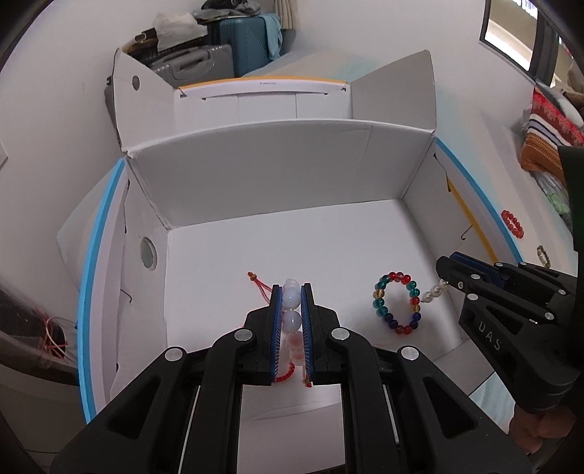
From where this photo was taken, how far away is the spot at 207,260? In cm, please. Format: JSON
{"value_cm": 23.4}

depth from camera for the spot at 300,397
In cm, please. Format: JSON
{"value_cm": 16.6}

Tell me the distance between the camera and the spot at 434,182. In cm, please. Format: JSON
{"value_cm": 22.8}

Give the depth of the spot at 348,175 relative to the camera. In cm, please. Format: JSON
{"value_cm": 24.6}

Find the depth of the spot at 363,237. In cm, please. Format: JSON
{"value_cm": 26.1}

